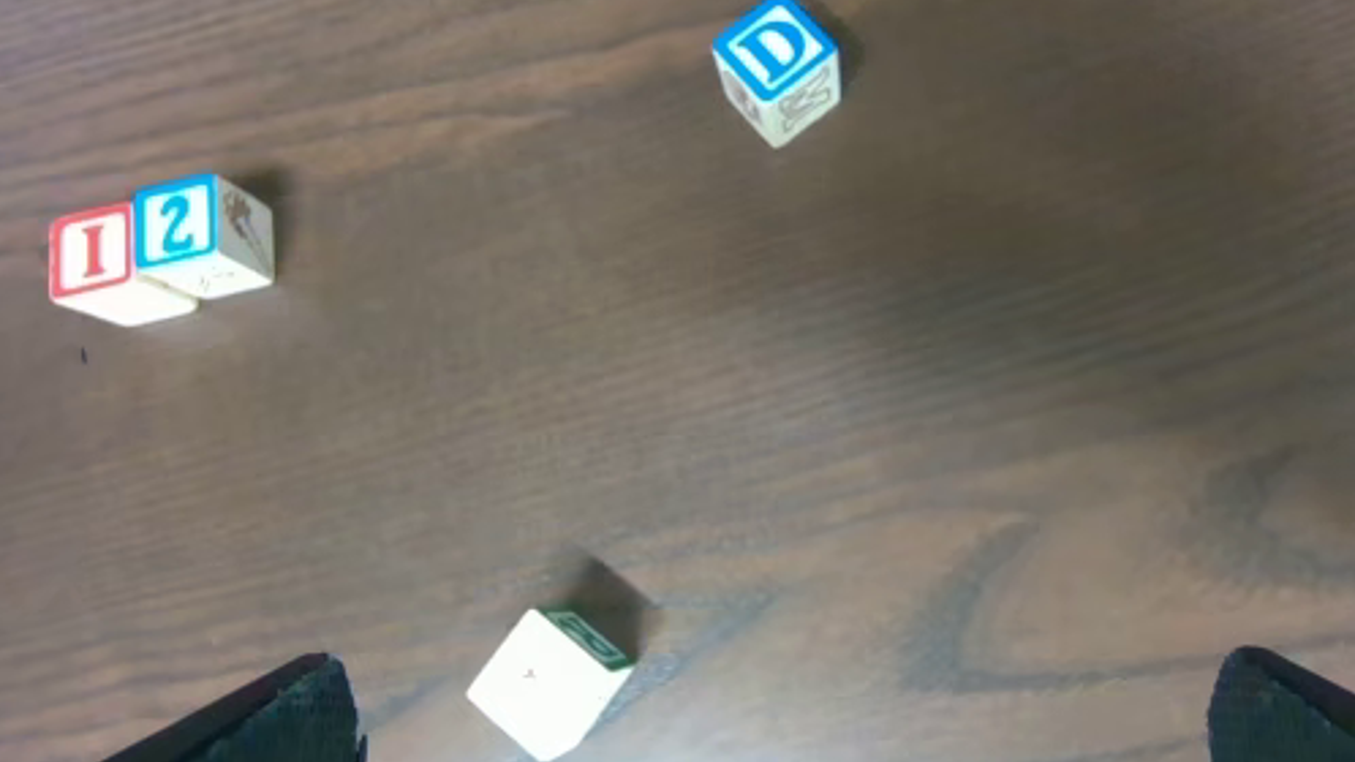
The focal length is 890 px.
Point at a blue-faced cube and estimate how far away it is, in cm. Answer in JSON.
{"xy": [208, 240], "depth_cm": 28.4}
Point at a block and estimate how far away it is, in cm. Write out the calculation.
Pixel: (774, 53)
Edges: (743, 20), (817, 117)
Apparent size = sqrt((817 - 743)**2 + (117 - 20)**2) = 122 px
Real size ~ 3.9 cm
Depth = focal length * real size / apparent size = 890 * 3.9 / 122 = 28.5 cm
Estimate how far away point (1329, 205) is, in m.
0.275
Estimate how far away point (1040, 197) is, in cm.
28.7
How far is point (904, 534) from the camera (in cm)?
27.0
